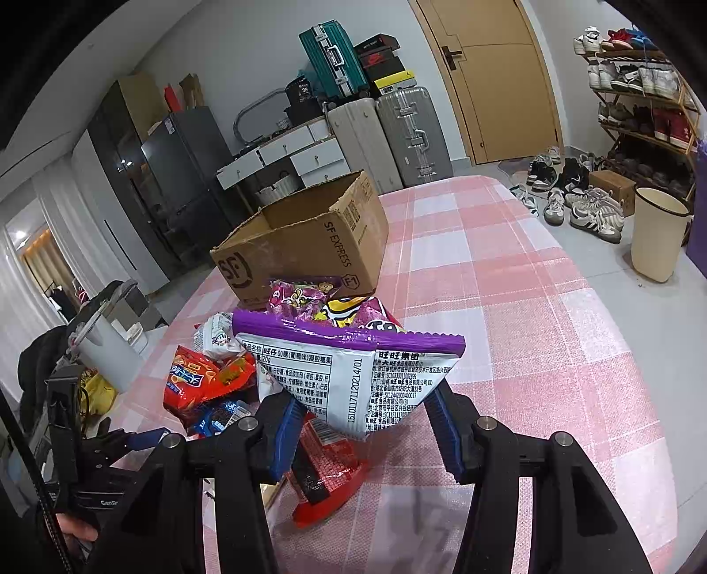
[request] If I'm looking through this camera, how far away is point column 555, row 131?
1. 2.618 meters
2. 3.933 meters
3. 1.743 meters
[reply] 3
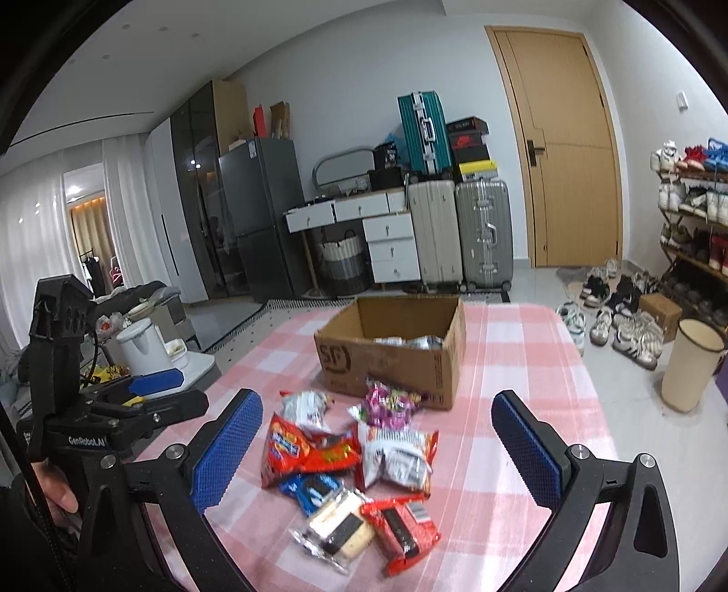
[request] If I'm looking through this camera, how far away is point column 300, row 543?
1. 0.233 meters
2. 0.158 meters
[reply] 1
